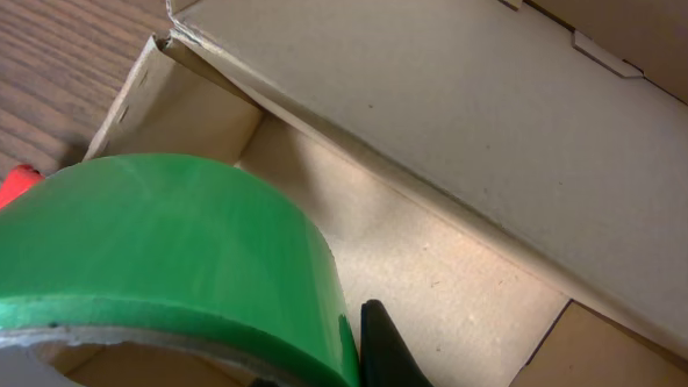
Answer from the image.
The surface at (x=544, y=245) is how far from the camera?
10.1 centimetres
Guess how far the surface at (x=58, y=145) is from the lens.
18.9 centimetres
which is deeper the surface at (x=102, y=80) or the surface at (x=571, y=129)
the surface at (x=102, y=80)
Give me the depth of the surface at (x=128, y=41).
18.6 centimetres
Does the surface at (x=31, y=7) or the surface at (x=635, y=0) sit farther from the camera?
the surface at (x=31, y=7)
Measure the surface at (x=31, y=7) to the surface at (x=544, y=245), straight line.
24.5 centimetres
